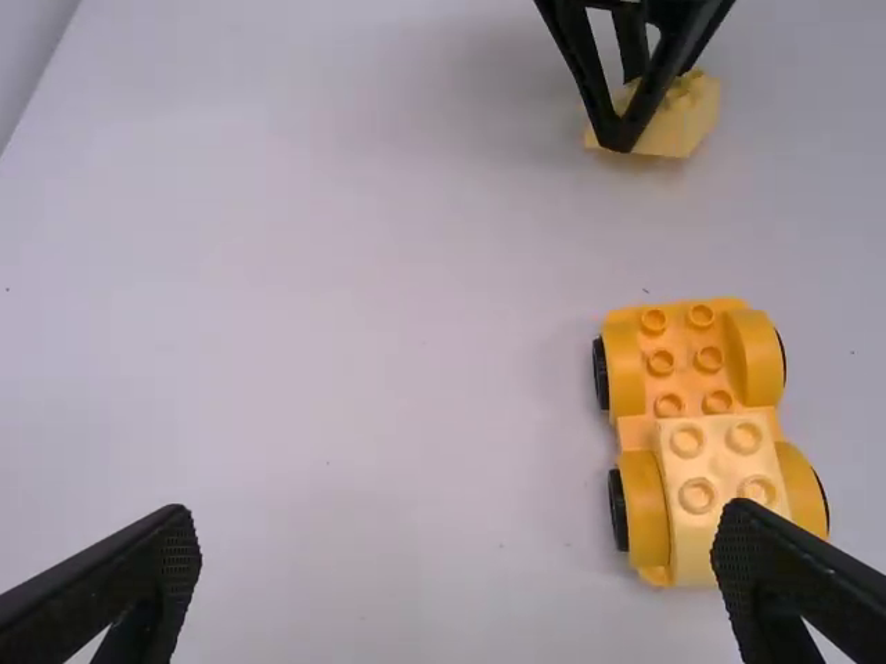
tool tip to the pale yellow block at (715,457), distance please -> The pale yellow block at (715,457) is 10.0 centimeters away.
